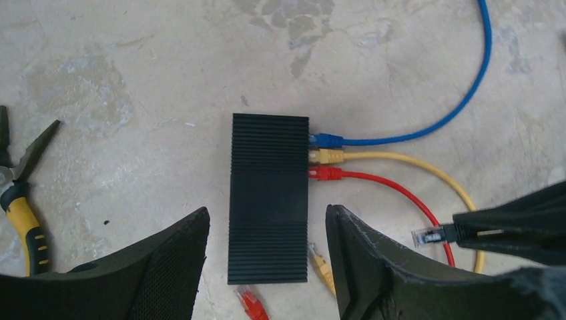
Q: Which way is the red plug near [252, 305] from the fingertips, left or right, and how far?
A: Left 22 millimeters.
Q: Looking down the gripper's axis, how far ahead of the tips is the black ribbed switch box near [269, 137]?
A: 95 millimeters.
Q: L/R offset to the black ribbed switch box from the tips?
A: Left 6 millimeters.
Q: The yellow plug near [323, 156]: still ahead of the fingertips after they advance 50 millimeters in the direction they face?
A: Yep.
Q: Please report the left/right offset of the yellow plug near [323, 156] from the gripper.
A: Right 40 millimeters.
